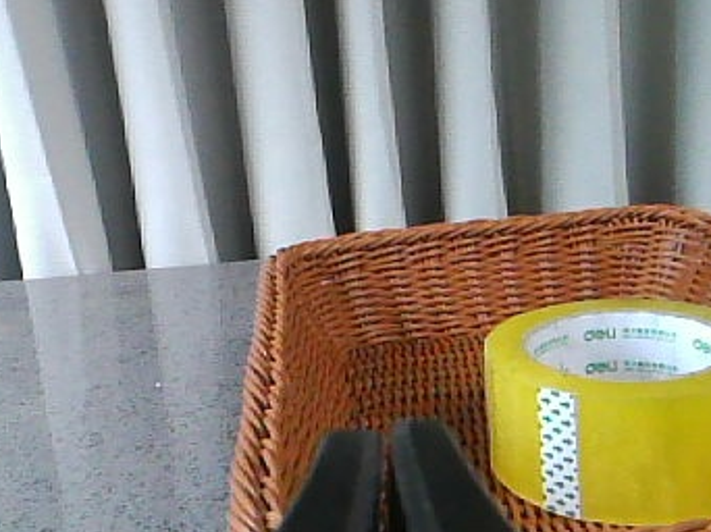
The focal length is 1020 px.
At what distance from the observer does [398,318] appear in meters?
0.56

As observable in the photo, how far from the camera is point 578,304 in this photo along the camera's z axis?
0.44m

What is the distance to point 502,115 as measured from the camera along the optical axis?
77.8 centimetres

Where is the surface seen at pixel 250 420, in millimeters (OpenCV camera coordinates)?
(-34, 51, 338)

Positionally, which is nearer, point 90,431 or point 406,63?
point 90,431

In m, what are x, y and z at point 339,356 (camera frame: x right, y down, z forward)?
(-0.008, 0.047, 0.530)

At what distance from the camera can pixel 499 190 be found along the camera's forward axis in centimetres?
78.7

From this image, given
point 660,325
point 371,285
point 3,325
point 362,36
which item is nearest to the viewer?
point 660,325

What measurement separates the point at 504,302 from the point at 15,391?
272 mm

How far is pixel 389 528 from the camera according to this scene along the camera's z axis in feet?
0.34

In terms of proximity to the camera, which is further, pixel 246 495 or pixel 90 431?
pixel 90 431

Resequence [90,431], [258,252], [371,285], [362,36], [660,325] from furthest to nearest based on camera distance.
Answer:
[258,252] > [362,36] > [371,285] > [90,431] > [660,325]

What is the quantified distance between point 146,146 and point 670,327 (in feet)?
1.55

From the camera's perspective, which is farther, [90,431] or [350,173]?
[350,173]

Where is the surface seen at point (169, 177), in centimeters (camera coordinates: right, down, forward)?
(-14.1, -6.7, 78.0)

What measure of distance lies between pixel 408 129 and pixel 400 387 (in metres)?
0.33

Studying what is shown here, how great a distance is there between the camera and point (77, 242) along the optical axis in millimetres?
788

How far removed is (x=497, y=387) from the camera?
1.261ft

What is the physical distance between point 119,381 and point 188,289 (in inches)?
6.47

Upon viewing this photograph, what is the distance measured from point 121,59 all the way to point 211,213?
13.2cm

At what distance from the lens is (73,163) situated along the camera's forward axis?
2.548 ft

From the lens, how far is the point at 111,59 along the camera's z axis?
2.571 ft

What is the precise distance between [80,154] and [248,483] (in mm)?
535
